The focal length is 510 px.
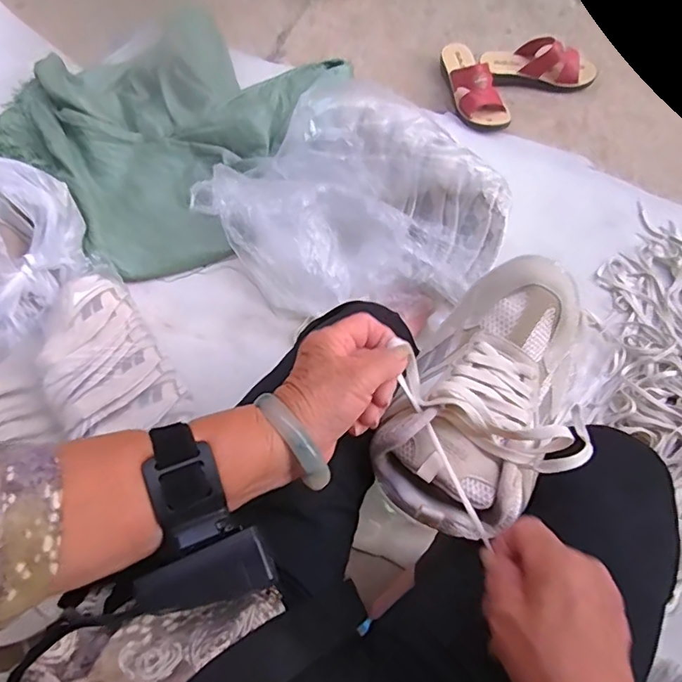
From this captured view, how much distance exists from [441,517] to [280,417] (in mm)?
145

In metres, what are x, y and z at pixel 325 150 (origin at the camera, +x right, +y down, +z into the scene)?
(-0.024, -0.300, 0.811)

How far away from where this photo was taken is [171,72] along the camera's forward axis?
1.066 m

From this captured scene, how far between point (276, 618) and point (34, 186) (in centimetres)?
73.7

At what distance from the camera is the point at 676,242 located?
905 millimetres

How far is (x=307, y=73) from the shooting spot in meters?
1.071

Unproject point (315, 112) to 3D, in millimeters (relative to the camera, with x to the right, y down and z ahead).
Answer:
(-41, -362, 816)

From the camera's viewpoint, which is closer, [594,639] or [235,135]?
[594,639]

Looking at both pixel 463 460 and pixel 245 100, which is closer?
pixel 463 460

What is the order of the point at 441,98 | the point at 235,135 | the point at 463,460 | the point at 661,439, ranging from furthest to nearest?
the point at 441,98
the point at 235,135
the point at 661,439
the point at 463,460

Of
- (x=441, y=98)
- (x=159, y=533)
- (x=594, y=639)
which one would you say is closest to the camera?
(x=594, y=639)

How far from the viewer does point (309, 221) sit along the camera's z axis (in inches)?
28.87

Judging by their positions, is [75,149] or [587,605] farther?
[75,149]

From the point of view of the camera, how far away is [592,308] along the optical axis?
877mm

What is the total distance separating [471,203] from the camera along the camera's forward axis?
79.5 cm

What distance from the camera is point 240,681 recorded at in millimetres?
256

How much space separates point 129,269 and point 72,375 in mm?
289

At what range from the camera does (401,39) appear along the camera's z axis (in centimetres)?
116.6

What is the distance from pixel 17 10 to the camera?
1248 mm

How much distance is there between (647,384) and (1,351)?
38.35 inches

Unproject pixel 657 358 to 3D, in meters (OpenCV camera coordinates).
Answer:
(0.492, 0.028, 0.799)

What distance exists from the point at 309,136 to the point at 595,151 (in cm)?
58.2

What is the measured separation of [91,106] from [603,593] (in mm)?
1188
